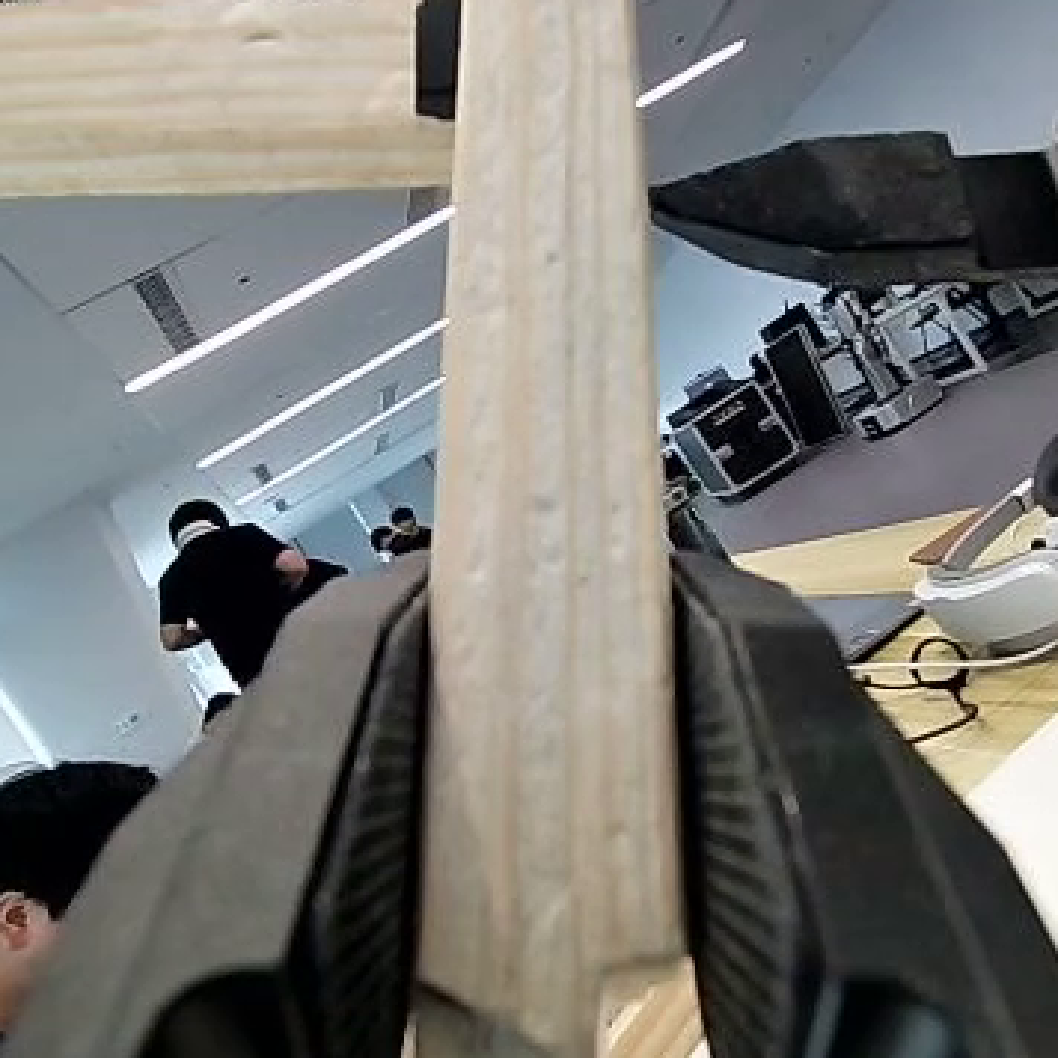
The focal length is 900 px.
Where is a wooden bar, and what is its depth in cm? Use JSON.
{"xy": [548, 907], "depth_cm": 6.9}
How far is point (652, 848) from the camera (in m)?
0.07
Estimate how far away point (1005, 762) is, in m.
0.60
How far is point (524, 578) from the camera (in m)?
0.08
